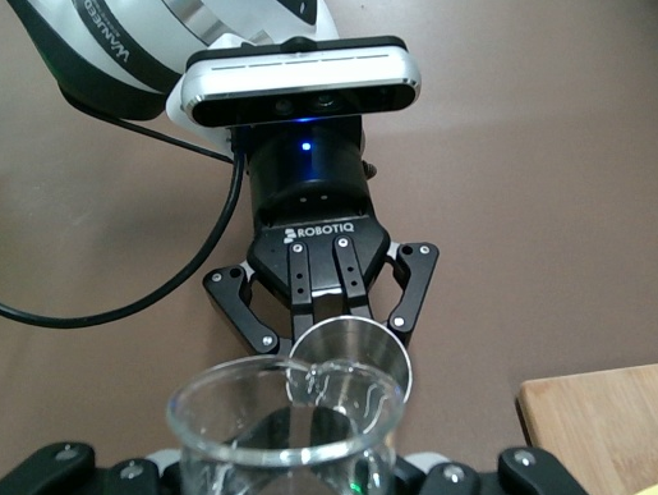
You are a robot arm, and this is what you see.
Of the two, the spot at pixel <594, 292> and the spot at pixel <590, 182>, the farther is the spot at pixel <590, 182>.
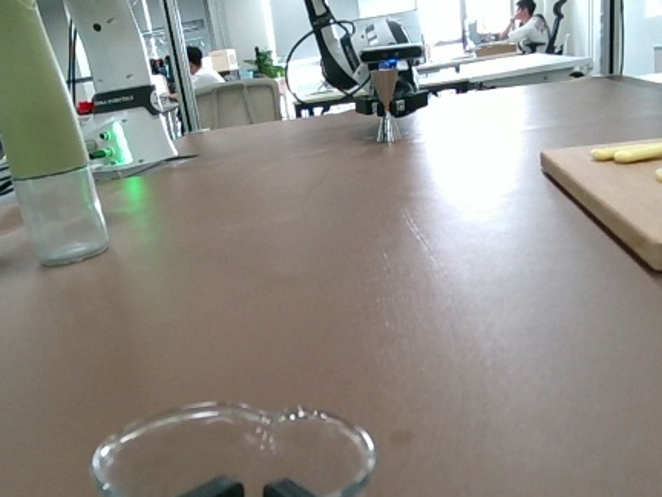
Of the two, the spot at pixel <359, 233> and the spot at pixel <575, 289>, the farther is the spot at pixel <359, 233>.
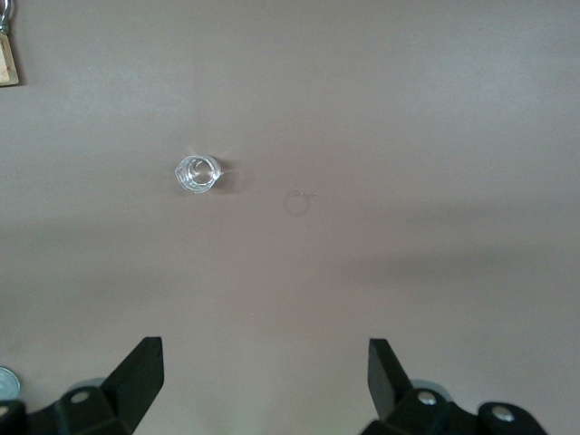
Of the two, the spot at pixel <472, 347> and the spot at pixel <202, 97>, the farther is the spot at pixel <472, 347>.
